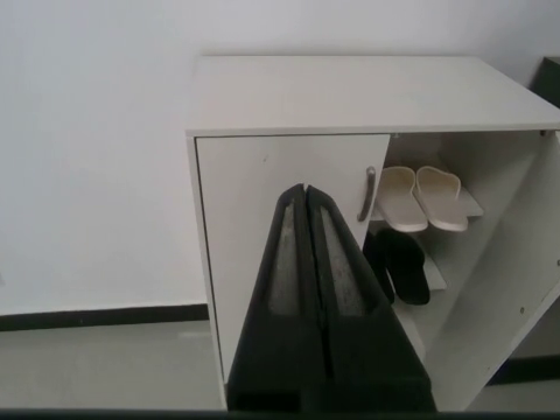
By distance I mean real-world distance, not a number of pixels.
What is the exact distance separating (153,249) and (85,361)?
0.33m

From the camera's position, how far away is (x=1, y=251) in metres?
0.75

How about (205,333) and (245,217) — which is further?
(205,333)

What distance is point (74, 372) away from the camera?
0.85 m

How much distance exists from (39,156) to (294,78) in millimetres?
453

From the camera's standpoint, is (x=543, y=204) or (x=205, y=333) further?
(x=205, y=333)

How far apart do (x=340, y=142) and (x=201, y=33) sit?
0.954 ft

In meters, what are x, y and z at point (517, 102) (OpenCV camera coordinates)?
(0.290, -0.132, 0.472)

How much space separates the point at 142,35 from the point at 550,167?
0.56 m

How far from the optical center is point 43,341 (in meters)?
0.89

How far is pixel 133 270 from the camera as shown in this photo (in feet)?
2.73

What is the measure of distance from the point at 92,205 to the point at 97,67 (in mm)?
265

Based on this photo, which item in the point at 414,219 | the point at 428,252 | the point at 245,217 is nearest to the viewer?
the point at 245,217

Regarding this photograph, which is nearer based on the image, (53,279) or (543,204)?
(543,204)

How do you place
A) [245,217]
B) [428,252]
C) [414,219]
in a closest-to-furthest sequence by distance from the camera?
[245,217]
[414,219]
[428,252]

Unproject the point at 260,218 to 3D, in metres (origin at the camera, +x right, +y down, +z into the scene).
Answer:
(-0.023, 0.010, 0.451)

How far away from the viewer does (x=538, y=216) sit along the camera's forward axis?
0.49 m

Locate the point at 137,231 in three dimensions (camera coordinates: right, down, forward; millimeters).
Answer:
(-286, 43, 761)

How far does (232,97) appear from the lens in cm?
43.7

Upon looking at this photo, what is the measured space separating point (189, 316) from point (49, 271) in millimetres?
325

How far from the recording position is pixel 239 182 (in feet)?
1.35

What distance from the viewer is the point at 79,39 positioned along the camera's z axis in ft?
1.75

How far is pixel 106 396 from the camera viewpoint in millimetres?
816
